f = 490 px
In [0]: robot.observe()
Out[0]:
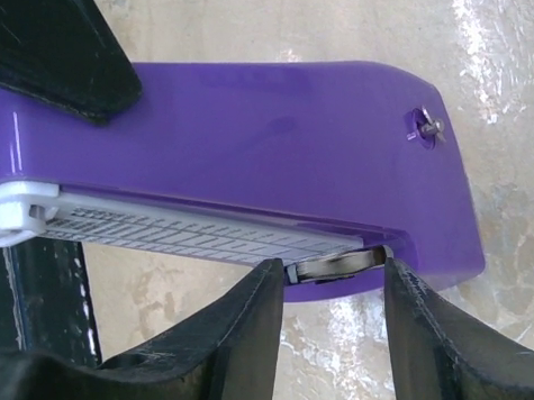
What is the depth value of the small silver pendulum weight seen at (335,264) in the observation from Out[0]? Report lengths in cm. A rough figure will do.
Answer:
19 cm.
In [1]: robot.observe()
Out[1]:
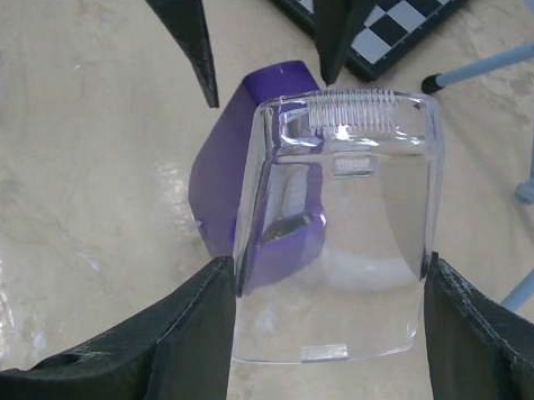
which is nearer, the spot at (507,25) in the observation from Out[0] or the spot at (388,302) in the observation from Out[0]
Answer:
The spot at (388,302) in the observation from Out[0].
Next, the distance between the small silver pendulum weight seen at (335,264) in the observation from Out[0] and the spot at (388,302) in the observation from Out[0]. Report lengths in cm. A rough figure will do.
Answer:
6 cm.
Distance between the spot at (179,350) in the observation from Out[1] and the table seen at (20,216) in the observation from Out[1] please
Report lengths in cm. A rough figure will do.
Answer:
38 cm.
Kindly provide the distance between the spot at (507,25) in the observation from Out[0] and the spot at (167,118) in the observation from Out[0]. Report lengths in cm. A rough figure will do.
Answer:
21 cm.
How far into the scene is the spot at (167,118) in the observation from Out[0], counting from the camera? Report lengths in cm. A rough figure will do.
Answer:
12 cm.
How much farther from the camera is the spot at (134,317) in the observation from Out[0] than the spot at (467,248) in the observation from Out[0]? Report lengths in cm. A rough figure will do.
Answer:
14 cm.
